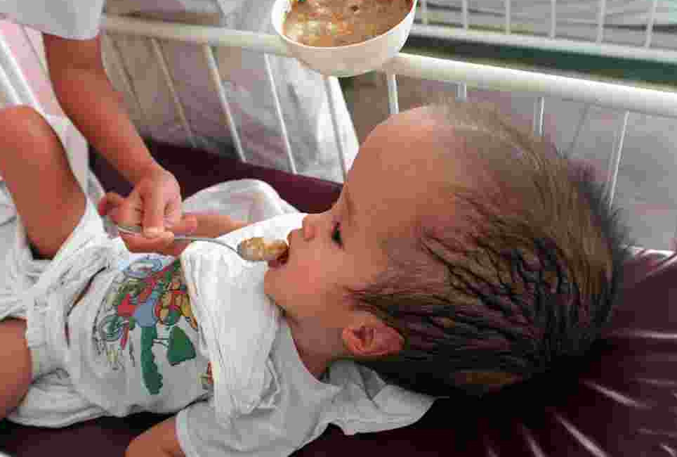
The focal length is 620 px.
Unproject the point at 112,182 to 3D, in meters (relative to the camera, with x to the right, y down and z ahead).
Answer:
(-0.46, -0.09, 1.25)

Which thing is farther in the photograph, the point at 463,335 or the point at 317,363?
the point at 317,363

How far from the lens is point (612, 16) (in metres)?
1.68

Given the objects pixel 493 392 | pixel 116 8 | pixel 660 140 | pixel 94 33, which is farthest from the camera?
pixel 660 140

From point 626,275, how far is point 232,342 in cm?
52

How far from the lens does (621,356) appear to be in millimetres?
780

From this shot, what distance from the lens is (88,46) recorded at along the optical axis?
1.00 meters

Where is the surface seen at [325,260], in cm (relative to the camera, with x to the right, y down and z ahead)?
(-1, 4, 70)

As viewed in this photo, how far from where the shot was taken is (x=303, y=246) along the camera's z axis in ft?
2.39

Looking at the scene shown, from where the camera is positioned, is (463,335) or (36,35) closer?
(463,335)

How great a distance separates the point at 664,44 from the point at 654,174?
14.0 inches

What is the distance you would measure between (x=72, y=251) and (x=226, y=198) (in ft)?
0.91

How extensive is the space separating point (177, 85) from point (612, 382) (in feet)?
3.07

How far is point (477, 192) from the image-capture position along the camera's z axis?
603 mm

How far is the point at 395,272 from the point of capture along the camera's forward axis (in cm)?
65

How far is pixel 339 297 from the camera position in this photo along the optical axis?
0.70 meters

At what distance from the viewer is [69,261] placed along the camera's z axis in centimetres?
93

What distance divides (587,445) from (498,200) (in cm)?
33

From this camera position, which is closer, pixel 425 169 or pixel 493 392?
pixel 425 169

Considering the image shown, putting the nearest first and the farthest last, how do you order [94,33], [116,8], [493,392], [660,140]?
[493,392] → [94,33] → [116,8] → [660,140]

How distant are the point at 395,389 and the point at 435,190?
0.32 m

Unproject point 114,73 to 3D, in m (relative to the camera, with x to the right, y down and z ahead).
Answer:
(-0.47, -0.33, 1.30)

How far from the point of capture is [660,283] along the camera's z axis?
2.72 feet
